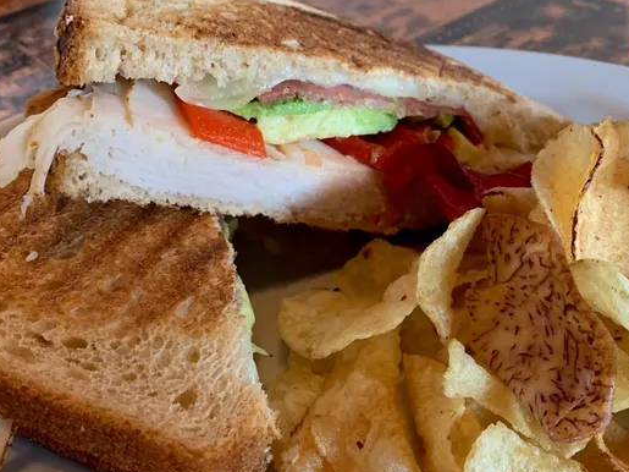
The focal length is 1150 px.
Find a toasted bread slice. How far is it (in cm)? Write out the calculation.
Pixel: (271, 51)
Edges: (62, 11), (564, 121)
Size in pixels = √((564 - 62)² + (121 - 11)²) = 514 px
Physical size ≈ 12.8 cm
Depth = focal length × physical size / size in pixels = 1150 × 12.8 / 514 = 28.6 cm
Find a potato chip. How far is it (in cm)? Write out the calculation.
Pixel: (541, 330)
Edges: (490, 213), (585, 435)
Size in pixels = √((585 - 490)² + (435 - 213)²) = 241 px
Physical size ≈ 4.8 cm
Depth = focal length × physical size / size in pixels = 1150 × 4.8 / 241 = 22.9 cm
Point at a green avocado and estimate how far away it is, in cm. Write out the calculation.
Pixel: (314, 120)
Edges: (232, 111), (397, 121)
Size in pixels = √((397 - 232)² + (121 - 111)²) = 165 px
Physical size ≈ 4.2 cm
Depth = focal length × physical size / size in pixels = 1150 × 4.2 / 165 = 29.3 cm
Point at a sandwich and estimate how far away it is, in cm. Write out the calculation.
Pixel: (261, 113)
Edges: (27, 118), (555, 132)
Size in pixels = √((555 - 27)² + (132 - 118)²) = 528 px
Physical size ≈ 13.2 cm
Depth = focal length × physical size / size in pixels = 1150 × 13.2 / 528 = 28.8 cm
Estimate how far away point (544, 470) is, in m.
0.23
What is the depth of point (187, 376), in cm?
24.2
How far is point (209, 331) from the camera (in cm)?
24.5
